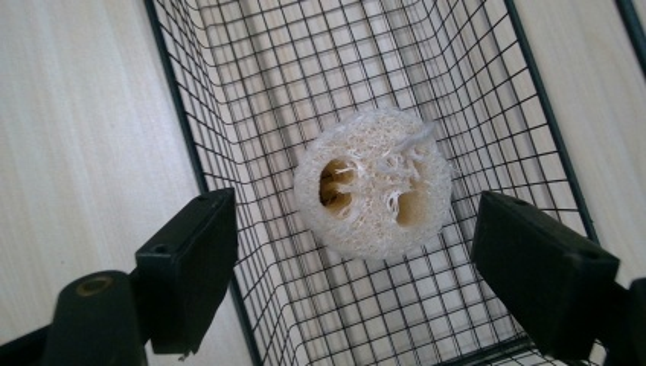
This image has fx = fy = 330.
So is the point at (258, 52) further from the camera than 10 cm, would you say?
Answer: Yes
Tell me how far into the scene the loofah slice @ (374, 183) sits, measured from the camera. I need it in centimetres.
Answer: 13 cm
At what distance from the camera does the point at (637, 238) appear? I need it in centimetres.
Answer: 21 cm
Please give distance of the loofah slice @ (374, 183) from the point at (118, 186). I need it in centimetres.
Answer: 17 cm
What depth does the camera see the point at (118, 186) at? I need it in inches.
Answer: 8 in
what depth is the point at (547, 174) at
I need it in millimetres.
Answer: 211 mm
